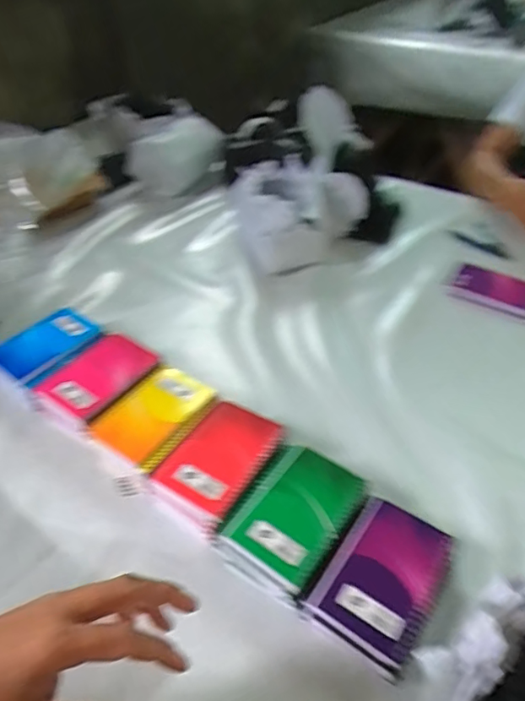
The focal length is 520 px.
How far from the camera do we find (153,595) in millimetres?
320

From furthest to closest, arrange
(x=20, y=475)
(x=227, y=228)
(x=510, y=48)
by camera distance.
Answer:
1. (x=510, y=48)
2. (x=227, y=228)
3. (x=20, y=475)

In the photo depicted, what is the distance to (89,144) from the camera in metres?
1.154

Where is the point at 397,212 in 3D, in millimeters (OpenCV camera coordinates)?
(264, -269, 1012)

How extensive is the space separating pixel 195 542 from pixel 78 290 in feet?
1.618

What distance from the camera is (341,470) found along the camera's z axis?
1.742ft

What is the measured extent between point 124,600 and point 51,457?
1.061 ft

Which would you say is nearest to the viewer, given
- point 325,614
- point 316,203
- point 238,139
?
point 325,614

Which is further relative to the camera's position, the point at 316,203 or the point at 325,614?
the point at 316,203

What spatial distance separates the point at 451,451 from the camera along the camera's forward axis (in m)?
0.663

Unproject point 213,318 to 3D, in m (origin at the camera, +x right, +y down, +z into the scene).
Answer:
(-0.074, -0.048, 0.790)

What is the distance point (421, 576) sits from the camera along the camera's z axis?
18.24 inches

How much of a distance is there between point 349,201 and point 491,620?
0.660 meters

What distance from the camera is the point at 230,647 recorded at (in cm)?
45.4

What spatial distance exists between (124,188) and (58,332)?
49.3cm

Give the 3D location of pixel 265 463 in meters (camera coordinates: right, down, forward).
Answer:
(0.003, 0.117, 0.537)

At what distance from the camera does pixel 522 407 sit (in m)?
0.698

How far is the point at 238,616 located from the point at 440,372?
1.415ft

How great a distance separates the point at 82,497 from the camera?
572 mm

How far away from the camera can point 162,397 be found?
2.005 ft

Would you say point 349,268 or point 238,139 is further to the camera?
point 238,139

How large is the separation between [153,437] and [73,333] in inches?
8.50

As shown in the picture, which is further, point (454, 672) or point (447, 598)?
point (447, 598)
